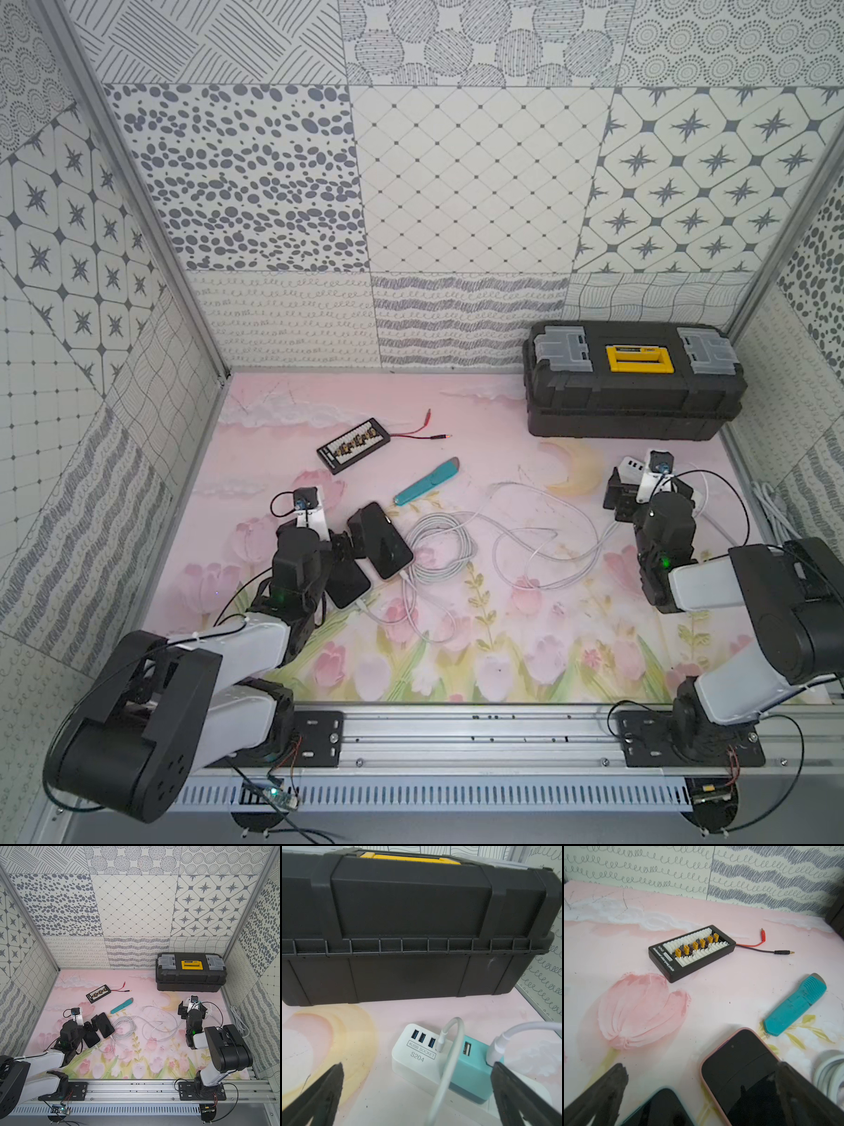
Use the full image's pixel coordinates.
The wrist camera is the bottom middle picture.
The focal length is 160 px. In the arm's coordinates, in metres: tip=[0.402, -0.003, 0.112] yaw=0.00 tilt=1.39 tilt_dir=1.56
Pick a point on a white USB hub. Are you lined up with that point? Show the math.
White USB hub: pixel (416, 1054)
Spot straight below the gripper: (410, 1123)
Error right in the picture: about 0.004 m
Error up in the picture: about 0.048 m
Picture right, in the arm's axes = (cos(yaw), sin(yaw)) = (cos(0.00), sin(0.00)) = (1.000, 0.000)
Picture up, in the arm's axes = (-sin(yaw), cos(yaw)) = (0.000, 1.000)
Move = error right * picture right + error up * picture up = 0.004 * (1.000, 0.000) + 0.048 * (0.000, 1.000) = (0.004, 0.048) m
Target = tip + move = (0.402, -0.003) + (0.004, 0.048) = (0.406, 0.045) m
Length of the move = sqrt(0.004^2 + 0.048^2) = 0.048 m
Lined up (within 0.02 m)? 0.048 >= 0.02, so no
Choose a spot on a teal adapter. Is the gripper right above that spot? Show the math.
Teal adapter: pixel (472, 1071)
Spot straight below the gripper: (410, 1123)
Error right in the picture: about 0.046 m
Error up in the picture: about 0.014 m
Picture right, in the arm's axes = (cos(yaw), sin(yaw)) = (cos(0.00), sin(0.00)) = (1.000, 0.000)
Picture up, in the arm's axes = (-sin(yaw), cos(yaw)) = (0.000, 1.000)
Move = error right * picture right + error up * picture up = 0.046 * (1.000, 0.000) + 0.014 * (0.000, 1.000) = (0.046, 0.014) m
Target = tip + move = (0.402, -0.003) + (0.046, 0.014) = (0.448, 0.011) m
Length of the move = sqrt(0.046^2 + 0.014^2) = 0.048 m
Lined up (within 0.02 m)? 0.048 >= 0.02, so no
